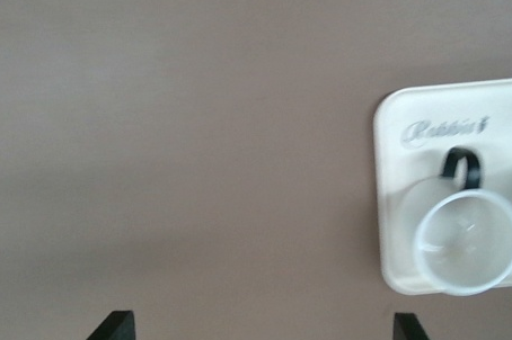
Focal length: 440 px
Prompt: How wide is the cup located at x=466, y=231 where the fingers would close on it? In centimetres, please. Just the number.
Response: 9.4

